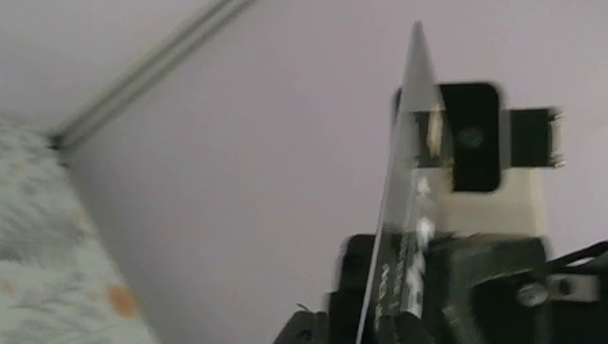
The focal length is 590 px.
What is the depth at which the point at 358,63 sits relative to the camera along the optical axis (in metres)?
0.76

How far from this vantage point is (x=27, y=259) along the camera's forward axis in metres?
0.63

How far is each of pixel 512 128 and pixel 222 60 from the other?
2.125 ft

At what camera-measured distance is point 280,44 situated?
79.2cm

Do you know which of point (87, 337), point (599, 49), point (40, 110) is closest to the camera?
point (87, 337)

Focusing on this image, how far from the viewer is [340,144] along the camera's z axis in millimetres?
758

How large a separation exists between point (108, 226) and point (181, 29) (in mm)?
291

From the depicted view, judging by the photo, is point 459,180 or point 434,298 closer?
point 434,298

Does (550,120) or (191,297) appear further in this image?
(191,297)

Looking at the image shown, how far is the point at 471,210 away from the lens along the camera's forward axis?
206 millimetres

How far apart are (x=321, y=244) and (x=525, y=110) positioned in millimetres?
571

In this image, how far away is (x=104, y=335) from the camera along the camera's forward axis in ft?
2.15

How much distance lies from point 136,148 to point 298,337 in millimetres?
795

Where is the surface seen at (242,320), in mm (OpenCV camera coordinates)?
(-76, 188, 775)

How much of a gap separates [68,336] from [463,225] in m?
0.52

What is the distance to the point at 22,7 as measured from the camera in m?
0.62

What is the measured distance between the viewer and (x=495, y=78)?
27.85 inches

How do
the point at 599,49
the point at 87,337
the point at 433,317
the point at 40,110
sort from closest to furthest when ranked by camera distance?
the point at 433,317 < the point at 87,337 < the point at 599,49 < the point at 40,110

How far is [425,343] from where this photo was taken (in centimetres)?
7.9

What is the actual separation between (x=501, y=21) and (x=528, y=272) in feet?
2.01

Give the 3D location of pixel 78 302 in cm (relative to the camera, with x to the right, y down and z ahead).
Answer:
(-23.9, 13.8, 65.5)

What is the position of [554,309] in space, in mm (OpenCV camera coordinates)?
(84, 46, 196)

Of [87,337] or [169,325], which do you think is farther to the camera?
[169,325]
